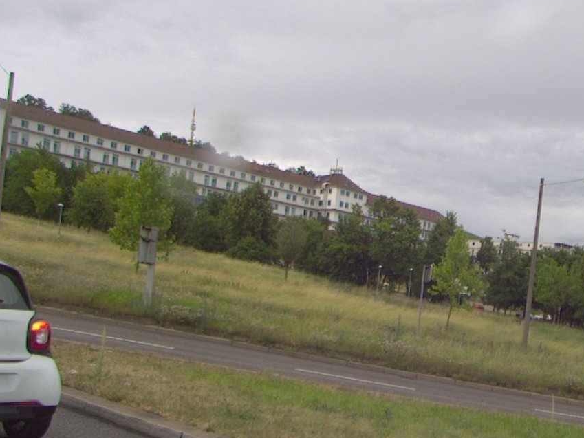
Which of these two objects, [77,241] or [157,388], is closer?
[157,388]

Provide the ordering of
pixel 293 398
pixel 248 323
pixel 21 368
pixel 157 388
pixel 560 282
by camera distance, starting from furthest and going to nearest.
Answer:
pixel 560 282 → pixel 248 323 → pixel 293 398 → pixel 157 388 → pixel 21 368

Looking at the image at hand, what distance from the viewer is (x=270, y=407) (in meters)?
8.71

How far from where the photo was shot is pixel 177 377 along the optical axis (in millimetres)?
11069

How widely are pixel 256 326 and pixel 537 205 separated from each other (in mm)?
25610

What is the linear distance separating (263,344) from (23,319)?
15.3 m

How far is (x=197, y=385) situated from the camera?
35.2 feet

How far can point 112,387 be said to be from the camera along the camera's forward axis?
29.1 ft

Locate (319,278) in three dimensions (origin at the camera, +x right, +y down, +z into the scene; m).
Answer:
(3.25, 6.71, 80.46)

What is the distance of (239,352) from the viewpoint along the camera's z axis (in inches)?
759

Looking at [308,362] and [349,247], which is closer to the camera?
[308,362]

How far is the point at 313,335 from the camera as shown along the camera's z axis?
21.9 m

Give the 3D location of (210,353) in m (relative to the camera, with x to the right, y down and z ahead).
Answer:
(-2.03, 3.31, 17.93)

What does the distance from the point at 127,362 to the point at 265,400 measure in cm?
328

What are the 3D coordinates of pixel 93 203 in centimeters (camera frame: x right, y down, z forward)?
(-2126, -135, 8188)

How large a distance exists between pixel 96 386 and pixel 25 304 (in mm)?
3052

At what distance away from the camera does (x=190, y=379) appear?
11033 mm

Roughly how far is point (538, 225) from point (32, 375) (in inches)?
1541

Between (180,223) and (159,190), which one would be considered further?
(180,223)

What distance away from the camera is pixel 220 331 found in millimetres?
21402

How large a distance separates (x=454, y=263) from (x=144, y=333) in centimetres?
2947

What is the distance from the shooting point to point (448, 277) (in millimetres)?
45284

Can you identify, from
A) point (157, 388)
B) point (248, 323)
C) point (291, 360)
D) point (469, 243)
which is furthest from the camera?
point (469, 243)
